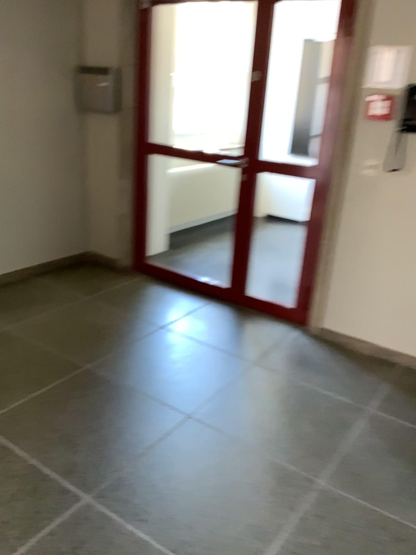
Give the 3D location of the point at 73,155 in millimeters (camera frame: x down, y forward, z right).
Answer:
(-1031, 4297, -1133)

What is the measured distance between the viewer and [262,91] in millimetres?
3354

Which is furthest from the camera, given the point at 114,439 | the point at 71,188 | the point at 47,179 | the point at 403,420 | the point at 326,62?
the point at 71,188

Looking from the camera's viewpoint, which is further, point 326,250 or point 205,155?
point 205,155

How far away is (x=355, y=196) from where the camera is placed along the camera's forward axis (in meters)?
3.15

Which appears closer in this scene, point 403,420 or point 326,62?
point 403,420

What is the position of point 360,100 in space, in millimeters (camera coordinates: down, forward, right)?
(-1038, 3002, 893)

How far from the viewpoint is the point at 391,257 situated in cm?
310

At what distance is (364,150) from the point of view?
3.06m

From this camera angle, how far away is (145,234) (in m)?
4.60

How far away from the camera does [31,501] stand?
1.95m

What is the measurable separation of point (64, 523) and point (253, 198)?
241 cm

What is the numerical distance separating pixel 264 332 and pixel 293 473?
4.41ft

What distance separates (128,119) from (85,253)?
47.6 inches

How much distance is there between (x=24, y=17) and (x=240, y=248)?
2.23 metres

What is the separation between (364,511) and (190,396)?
3.32 feet

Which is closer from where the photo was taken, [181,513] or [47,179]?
[181,513]

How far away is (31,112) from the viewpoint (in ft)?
12.5

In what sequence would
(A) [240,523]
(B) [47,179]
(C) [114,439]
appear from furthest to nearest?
1. (B) [47,179]
2. (C) [114,439]
3. (A) [240,523]

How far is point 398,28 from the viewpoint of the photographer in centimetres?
276

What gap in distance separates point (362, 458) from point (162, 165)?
2974 mm

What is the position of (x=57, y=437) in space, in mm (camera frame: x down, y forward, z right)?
(718, 2302, -679)

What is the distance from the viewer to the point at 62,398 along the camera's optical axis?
2.58 m
